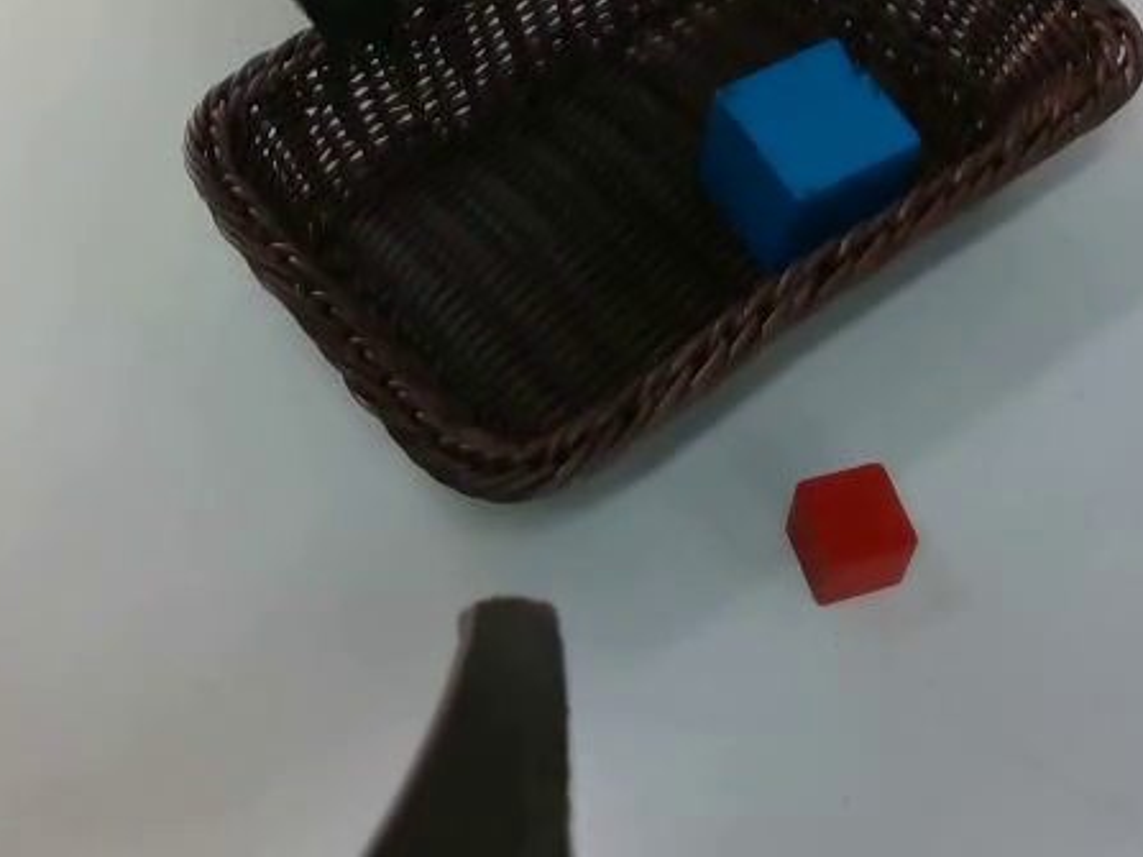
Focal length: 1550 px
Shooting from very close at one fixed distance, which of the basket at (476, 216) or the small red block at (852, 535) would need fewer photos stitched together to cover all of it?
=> The small red block.
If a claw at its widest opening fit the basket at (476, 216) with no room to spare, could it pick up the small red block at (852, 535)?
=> Yes.
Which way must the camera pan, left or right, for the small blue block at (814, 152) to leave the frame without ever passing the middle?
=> Left.
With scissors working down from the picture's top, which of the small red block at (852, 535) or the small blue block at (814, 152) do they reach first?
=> The small blue block.
